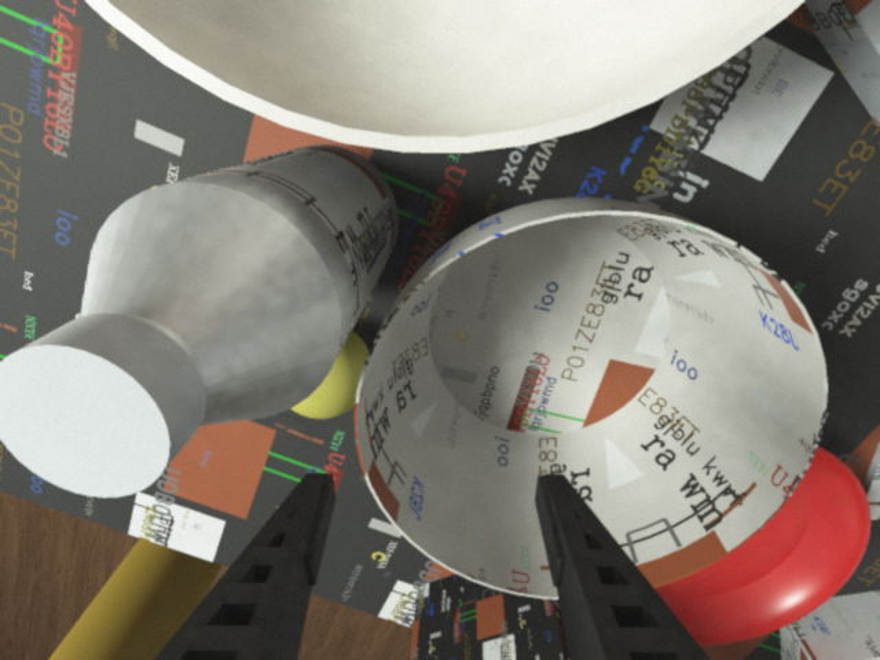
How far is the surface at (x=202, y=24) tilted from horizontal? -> 71°
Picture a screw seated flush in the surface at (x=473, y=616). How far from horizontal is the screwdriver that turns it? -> 0°
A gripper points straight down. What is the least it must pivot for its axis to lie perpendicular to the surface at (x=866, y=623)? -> 90°
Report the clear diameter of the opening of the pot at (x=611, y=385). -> 14.9cm
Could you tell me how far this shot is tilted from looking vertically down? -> 24°
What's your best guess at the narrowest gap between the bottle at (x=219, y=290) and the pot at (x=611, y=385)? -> 0.8cm
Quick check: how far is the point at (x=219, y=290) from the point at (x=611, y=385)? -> 20.1cm
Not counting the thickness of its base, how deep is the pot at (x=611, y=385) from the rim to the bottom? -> 8.2cm
